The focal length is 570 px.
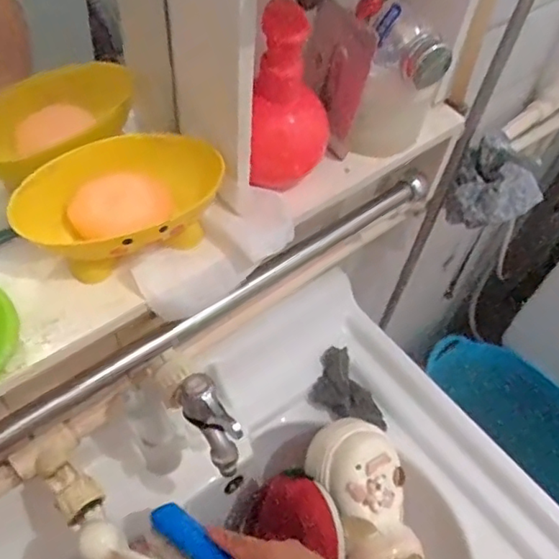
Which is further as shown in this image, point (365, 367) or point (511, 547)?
point (365, 367)

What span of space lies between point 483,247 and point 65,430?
964mm

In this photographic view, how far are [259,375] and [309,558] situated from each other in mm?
267

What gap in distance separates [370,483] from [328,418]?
0.372ft

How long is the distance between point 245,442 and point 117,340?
0.672 feet

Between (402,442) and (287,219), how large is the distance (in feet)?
1.303

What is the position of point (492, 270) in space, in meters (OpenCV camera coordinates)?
(0.462, -0.020, 1.238)

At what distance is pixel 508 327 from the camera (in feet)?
4.155

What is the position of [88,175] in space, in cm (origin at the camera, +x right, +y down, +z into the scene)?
(-11.5, -6.3, 34.4)

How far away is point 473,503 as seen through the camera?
0.630m

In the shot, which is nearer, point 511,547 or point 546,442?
point 511,547

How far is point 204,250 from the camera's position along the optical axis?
0.375m

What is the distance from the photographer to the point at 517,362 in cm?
127.4

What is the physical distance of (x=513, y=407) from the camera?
1.332 meters

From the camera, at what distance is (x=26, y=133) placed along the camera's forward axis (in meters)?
0.405

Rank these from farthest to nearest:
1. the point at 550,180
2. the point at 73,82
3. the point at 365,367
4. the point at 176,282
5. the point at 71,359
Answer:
1. the point at 550,180
2. the point at 365,367
3. the point at 71,359
4. the point at 73,82
5. the point at 176,282

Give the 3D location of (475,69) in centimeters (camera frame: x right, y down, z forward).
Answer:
(20.3, -21.7, 59.7)

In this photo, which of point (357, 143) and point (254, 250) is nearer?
point (254, 250)

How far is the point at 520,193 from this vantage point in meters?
0.608

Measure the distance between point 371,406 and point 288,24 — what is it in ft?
1.510

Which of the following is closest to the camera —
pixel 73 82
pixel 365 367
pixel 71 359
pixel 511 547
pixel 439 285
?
pixel 73 82

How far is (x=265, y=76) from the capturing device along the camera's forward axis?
14.17 inches

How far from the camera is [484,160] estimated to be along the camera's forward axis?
0.617 meters
